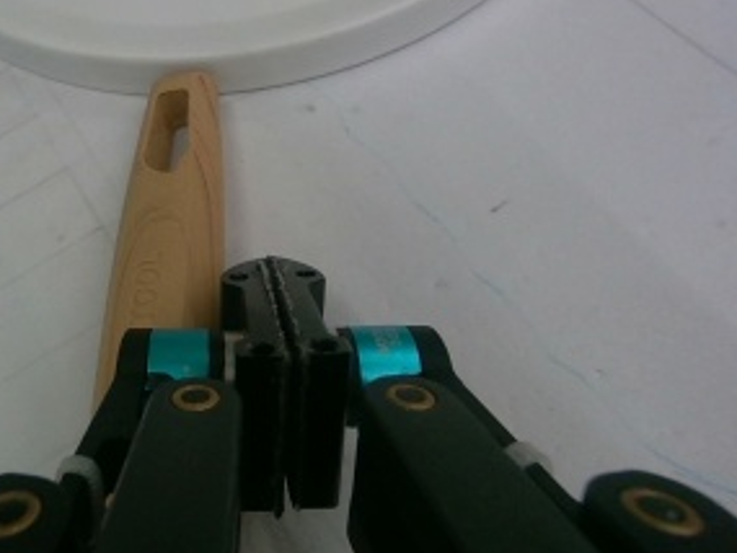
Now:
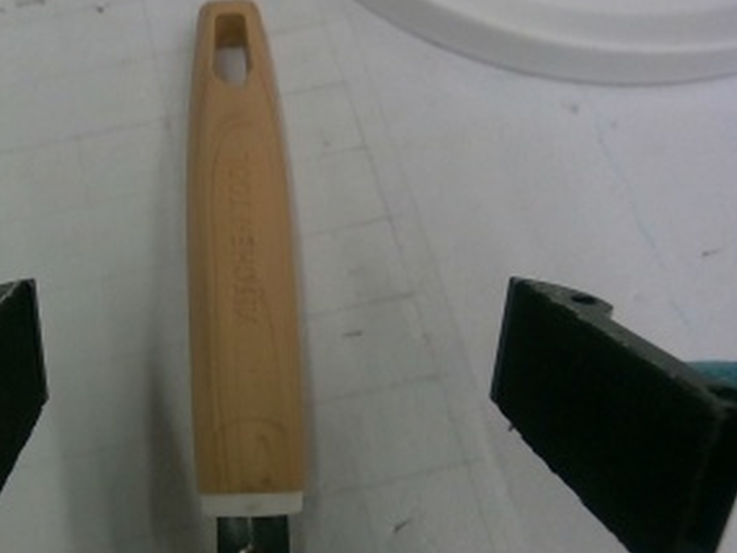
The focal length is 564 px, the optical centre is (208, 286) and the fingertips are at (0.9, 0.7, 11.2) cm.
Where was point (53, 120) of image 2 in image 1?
out of view
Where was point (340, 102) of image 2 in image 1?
[66, 189]
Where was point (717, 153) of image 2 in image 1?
[469, 102]
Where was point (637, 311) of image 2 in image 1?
[443, 296]
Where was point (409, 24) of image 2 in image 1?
[120, 86]
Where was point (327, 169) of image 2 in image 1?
[67, 264]
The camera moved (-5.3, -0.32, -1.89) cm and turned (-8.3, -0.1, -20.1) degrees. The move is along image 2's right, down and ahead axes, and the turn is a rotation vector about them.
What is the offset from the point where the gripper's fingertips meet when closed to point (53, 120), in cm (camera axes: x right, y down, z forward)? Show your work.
In image 1: out of view, so can't triangulate
Depth ~ 14.5 cm
Right of the camera = (x - centre x) * depth / focal length = (53 - 208) * 14.5 / 564 = -4.0 cm
Down from the camera = (y - centre y) * depth / focal length = (120 - 286) * 14.5 / 564 = -4.3 cm
From the fingertips = (right, down, depth) - fingertips = (-4.0, -4.3, 14.5) - (0.9, 0.7, 11.2) = (-4.9, -5.0, 3.3) cm
Between the fingers? no
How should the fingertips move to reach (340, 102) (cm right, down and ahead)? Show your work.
In image 1: (66, 189)
Lens distortion: small
With the camera's turn undone = (66, 189) rotated by (8.3, 0.1, 20.1) degrees = (119, 58)
Disparity in x = 119 - 340 = -221 px
Pixels from centre = 119 - 208 = -89 px
Depth = (focal length * move right - pixels from centre * move ahead) / disparity = (564 * (-5.3) - (-89) * (-1.89)) / (-221) = (-2989.2 - 168.21) / (-221) = -3157.41 / (-221) = 14.3 cm
Right of the camera = (x - centre x) * depth / focal length = (340 - 208) * 14.3 / 564 = 3.3 cm
Down from the camera = (y - centre y) * depth / focal length = (102 - 286) * 14.3 / 564 = -4.7 cm
From the fingertips = (right, down, depth) - fingertips = (3.3, -4.7, 14.3) - (0.9, 0.7, 11.2) = (2.4, -5.4, 3.1) cm
Between the fingers? no
